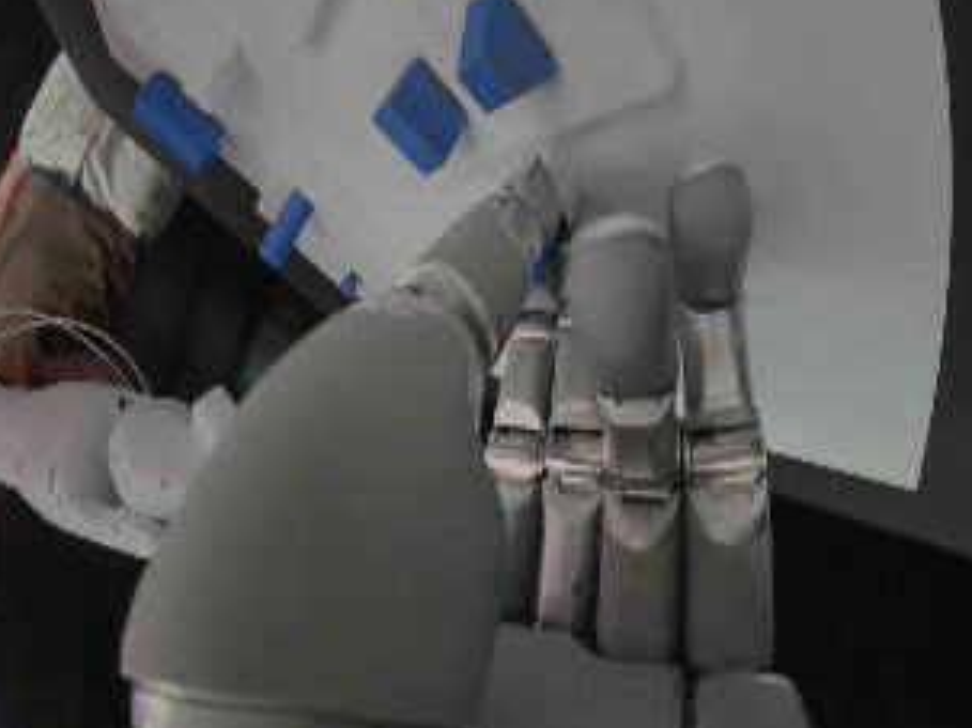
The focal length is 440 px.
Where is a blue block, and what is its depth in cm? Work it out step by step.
Position in the image: (505, 59)
Edge pixels: (468, 11), (525, 92)
Apparent size = √((525 - 468)² + (92 - 11)²) = 99 px
Physical size ≈ 1.8 cm
Distance from the camera = focal length · physical size / apparent size = 440 · 1.8 / 99 = 8.0 cm
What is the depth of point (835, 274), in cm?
8.6
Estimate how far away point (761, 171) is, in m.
0.082
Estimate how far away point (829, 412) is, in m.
0.123
